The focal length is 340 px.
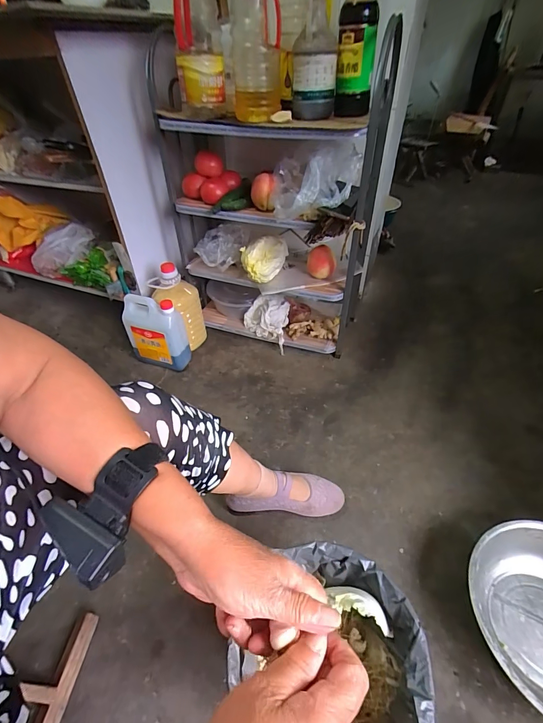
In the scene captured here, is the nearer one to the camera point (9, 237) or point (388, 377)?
point (388, 377)

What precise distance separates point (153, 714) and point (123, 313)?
84.0cm

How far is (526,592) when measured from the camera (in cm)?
58.5

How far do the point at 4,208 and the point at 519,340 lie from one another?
169.3 centimetres

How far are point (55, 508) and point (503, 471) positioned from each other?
33.73 inches

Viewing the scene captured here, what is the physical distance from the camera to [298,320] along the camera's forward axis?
104.0cm

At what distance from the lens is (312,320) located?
3.452 feet

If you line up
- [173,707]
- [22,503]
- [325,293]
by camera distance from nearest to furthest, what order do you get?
[22,503]
[173,707]
[325,293]

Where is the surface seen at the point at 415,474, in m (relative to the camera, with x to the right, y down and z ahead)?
(0.323, 0.255, 0.758)

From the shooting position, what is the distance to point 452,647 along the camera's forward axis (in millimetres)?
535

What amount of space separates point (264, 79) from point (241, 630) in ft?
2.947

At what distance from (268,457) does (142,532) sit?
0.556 meters

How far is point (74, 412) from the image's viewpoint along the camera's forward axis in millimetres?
274

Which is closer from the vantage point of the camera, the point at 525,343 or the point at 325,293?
the point at 325,293

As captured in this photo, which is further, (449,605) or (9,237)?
(9,237)

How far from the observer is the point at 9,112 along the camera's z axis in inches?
43.76

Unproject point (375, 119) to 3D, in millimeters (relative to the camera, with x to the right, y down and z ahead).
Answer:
(204, -474, 680)

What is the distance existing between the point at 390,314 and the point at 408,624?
0.907 m

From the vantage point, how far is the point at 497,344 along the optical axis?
3.433 ft

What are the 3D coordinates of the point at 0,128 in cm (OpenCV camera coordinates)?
(-87.0, -75.0, 111.5)

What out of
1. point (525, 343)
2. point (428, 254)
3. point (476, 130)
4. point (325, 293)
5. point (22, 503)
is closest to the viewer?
point (22, 503)

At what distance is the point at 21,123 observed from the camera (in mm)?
1134

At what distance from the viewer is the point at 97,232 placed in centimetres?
124.5
